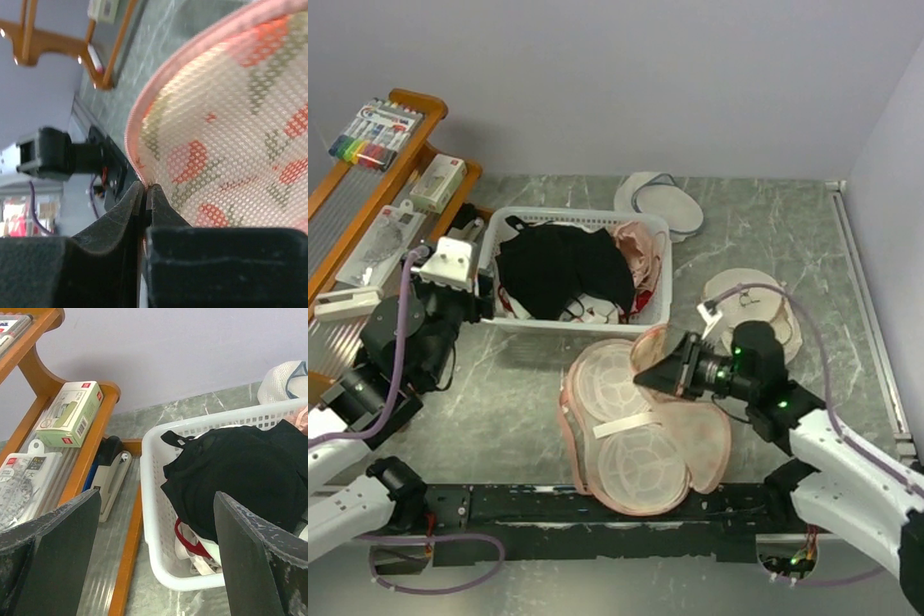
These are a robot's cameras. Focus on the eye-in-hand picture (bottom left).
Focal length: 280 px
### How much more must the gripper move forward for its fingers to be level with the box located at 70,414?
Approx. 21.4 centimeters.

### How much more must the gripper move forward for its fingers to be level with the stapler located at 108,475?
Approx. 20.5 centimeters.

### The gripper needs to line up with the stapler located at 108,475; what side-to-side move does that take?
I'd say 9.8 centimeters left.

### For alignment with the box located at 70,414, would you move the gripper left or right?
For the box located at 70,414, it's left.

